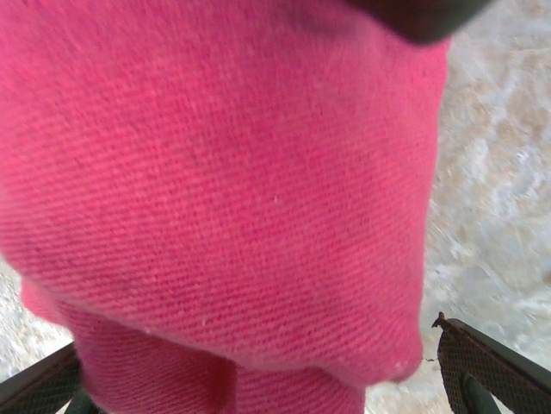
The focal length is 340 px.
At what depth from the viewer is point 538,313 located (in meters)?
0.11

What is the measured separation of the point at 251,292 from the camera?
6.0 centimetres

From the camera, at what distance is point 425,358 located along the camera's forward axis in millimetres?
118

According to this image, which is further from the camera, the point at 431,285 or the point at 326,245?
the point at 431,285

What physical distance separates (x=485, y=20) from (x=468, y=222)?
65mm

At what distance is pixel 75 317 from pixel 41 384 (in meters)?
0.01

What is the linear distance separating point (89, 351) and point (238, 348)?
0.105ft

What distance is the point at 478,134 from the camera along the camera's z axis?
0.363 ft

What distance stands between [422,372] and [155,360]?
9.4 centimetres

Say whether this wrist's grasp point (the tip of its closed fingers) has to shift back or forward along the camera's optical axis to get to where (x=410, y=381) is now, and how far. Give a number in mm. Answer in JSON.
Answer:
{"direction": "forward", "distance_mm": 23}

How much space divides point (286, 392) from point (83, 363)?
0.139 ft

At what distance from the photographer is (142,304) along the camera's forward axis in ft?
0.18

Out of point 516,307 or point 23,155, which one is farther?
point 516,307

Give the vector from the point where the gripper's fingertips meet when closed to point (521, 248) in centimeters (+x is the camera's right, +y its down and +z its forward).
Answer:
(8.0, -2.1, 1.8)

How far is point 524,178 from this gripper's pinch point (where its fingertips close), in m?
0.09

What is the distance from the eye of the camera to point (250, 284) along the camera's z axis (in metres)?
0.06

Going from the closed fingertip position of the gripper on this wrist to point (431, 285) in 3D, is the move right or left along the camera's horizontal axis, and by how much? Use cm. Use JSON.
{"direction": "right", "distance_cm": 5.0}

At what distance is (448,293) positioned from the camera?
11.5 centimetres

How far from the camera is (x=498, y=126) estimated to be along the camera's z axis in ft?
0.36

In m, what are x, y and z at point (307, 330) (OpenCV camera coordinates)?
(0.005, 0.022, 0.062)

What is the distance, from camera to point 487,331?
115 millimetres

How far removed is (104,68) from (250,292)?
45mm

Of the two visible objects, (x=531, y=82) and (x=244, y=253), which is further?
(x=531, y=82)

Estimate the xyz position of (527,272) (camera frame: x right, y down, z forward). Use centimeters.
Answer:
(8.4, 2.2, 11.3)

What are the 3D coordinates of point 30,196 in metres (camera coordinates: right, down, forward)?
(-0.041, -0.002, 0.056)
